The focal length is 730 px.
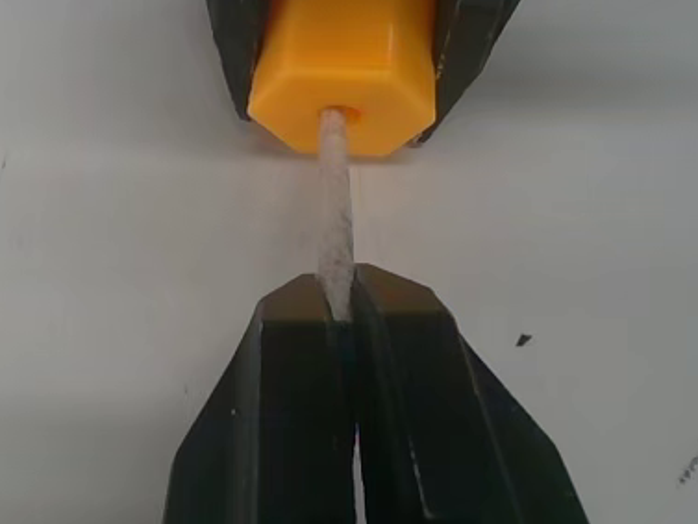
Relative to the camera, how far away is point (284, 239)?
13.2 centimetres

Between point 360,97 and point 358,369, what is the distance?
0.175ft

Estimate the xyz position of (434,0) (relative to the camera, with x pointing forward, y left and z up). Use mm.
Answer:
(126, -15, 45)

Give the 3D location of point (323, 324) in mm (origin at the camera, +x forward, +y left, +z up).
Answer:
(78, 3, -7)

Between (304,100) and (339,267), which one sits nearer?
(339,267)

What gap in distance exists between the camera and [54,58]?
143 millimetres

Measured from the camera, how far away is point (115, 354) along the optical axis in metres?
0.12

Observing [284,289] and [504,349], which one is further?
[504,349]

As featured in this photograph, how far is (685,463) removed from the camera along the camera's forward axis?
4.87 inches

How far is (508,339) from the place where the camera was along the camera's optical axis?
0.13 metres

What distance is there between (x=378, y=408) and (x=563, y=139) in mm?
88

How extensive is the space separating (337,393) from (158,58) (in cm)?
9.9

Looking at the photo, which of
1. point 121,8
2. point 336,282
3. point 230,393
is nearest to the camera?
point 230,393

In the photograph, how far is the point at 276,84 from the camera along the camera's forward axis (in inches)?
4.59

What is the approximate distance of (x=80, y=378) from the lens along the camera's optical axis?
0.396ft

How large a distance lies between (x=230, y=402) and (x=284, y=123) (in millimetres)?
67

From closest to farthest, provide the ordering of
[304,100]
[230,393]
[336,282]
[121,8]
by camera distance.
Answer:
[230,393]
[336,282]
[304,100]
[121,8]

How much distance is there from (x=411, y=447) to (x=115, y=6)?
122 mm

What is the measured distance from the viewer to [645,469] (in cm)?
12.3

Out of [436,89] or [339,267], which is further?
[436,89]

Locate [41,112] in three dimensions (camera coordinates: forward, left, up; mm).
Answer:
(138, 61, 30)

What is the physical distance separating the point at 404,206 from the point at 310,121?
24 mm

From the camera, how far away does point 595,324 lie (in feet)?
0.43
